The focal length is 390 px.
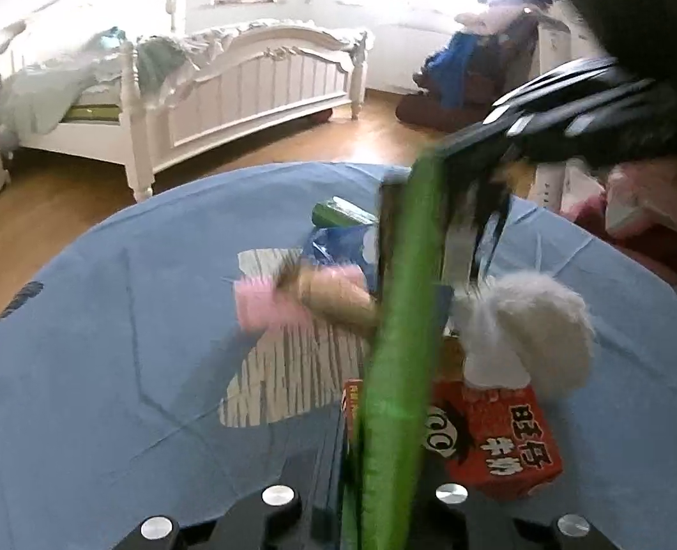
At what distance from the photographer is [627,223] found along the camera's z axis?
0.64 m

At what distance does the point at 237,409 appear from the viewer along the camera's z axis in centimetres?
17.1

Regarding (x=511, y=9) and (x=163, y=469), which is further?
(x=511, y=9)

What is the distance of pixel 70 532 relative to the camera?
0.349 feet

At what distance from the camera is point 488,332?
15.4 centimetres

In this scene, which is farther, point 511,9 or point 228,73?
point 511,9

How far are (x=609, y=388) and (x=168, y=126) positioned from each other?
1.66m

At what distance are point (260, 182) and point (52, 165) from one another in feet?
8.48

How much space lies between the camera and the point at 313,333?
21.4cm

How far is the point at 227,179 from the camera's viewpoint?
361 mm

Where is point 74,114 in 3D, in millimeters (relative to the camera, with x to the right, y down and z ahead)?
(-1286, -823, 1481)

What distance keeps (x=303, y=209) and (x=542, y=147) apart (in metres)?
0.23

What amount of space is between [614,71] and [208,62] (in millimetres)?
1657

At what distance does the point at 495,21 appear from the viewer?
2.16 meters

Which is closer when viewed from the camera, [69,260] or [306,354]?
[306,354]

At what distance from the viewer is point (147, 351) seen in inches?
7.55

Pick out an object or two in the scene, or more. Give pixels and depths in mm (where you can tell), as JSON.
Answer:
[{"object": "striped mat", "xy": [285, 370], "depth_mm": 193}, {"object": "white fluffy ball", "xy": [527, 332], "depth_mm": 157}, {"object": "bed", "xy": [221, 83], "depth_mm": 1592}, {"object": "blue round table", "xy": [87, 358], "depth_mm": 182}, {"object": "red carton", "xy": [502, 441], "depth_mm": 131}, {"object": "long green wrapper", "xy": [400, 358]}]

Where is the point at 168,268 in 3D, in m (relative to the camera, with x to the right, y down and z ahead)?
(-0.116, -0.007, 0.250)
